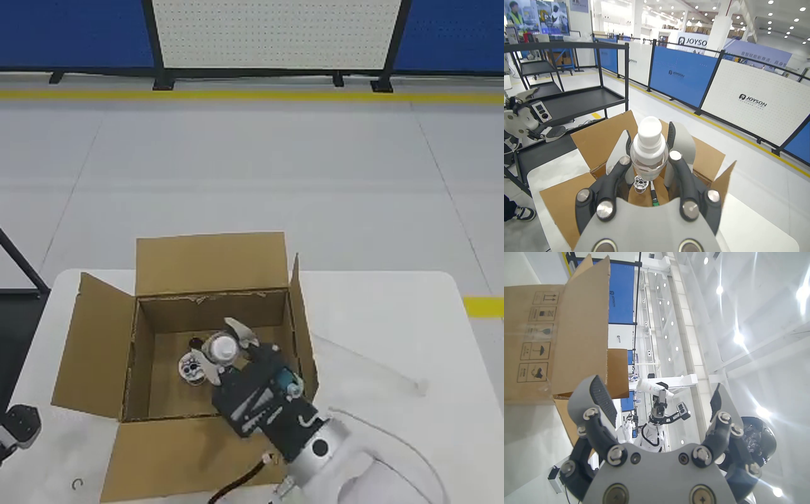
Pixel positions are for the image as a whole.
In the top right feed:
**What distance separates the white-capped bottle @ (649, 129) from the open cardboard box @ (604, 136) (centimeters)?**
33.9 cm.

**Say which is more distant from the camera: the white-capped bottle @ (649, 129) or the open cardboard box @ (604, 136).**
The open cardboard box.

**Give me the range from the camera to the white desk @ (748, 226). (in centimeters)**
40.1 cm.

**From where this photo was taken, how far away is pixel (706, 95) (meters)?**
2.161 m.

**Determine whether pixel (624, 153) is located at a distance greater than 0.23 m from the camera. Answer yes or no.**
No.

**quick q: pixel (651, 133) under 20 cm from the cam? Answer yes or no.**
Yes.

